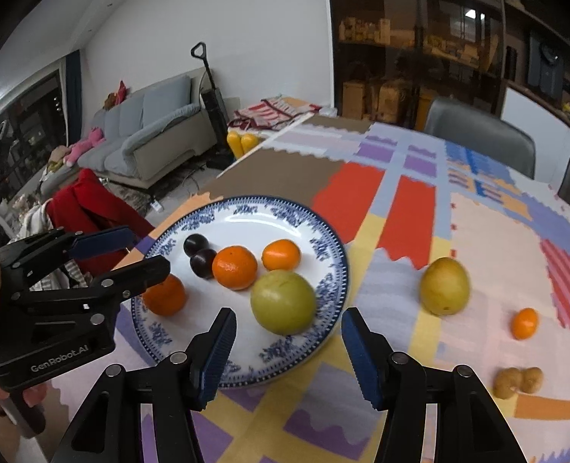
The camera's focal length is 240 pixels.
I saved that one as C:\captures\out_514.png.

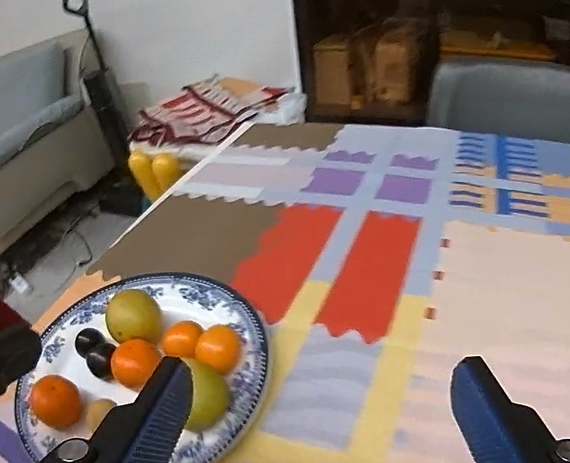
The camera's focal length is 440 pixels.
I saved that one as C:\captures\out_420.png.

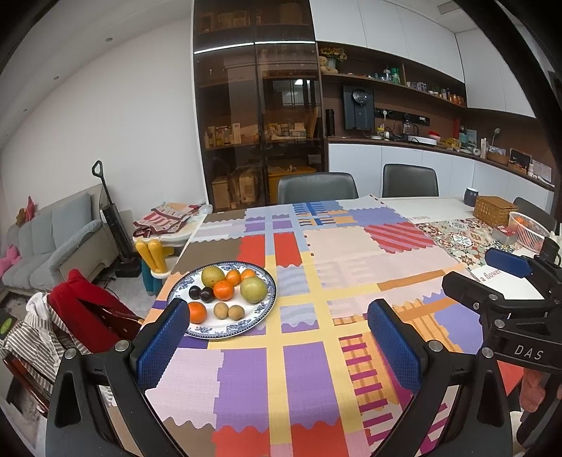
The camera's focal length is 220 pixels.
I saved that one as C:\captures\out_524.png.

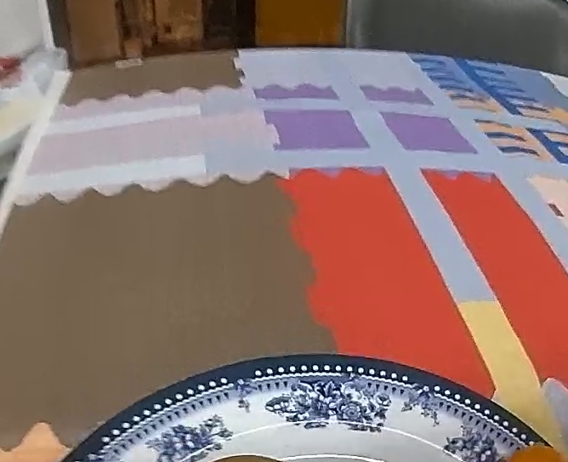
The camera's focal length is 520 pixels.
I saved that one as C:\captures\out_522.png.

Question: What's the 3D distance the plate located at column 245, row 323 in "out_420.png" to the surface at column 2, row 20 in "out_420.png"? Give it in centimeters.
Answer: 274.5 cm

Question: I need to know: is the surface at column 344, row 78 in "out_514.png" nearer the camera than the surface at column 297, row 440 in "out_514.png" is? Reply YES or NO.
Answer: NO

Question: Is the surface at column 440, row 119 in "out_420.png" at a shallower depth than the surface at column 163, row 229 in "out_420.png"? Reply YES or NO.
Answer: NO

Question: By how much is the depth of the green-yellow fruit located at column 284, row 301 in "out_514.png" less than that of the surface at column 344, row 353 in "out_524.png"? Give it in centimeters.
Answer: 12.2 cm

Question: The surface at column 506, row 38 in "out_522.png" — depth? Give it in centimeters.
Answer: 60.8 cm

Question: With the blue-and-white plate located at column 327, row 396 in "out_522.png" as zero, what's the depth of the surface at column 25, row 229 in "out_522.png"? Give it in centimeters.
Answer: 9.3 cm

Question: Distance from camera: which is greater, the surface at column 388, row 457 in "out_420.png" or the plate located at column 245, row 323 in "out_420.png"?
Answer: the plate located at column 245, row 323 in "out_420.png"

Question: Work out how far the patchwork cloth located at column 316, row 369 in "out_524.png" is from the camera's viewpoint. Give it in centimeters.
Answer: 25.4 cm

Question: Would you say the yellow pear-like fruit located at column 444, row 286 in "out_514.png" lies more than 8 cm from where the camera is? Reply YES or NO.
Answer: YES

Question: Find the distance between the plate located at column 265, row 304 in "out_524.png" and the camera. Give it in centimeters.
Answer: 36.2 cm

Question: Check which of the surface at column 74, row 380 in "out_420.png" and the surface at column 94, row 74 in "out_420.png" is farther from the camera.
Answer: the surface at column 94, row 74 in "out_420.png"

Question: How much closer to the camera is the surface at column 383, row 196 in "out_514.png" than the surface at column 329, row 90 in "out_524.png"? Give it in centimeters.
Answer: 111.5 cm

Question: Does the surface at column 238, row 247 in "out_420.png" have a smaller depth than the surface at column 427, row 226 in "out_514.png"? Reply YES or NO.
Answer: NO

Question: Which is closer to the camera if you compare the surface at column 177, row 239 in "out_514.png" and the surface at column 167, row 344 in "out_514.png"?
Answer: the surface at column 167, row 344 in "out_514.png"

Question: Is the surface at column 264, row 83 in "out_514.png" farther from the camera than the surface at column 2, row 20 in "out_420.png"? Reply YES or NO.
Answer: NO

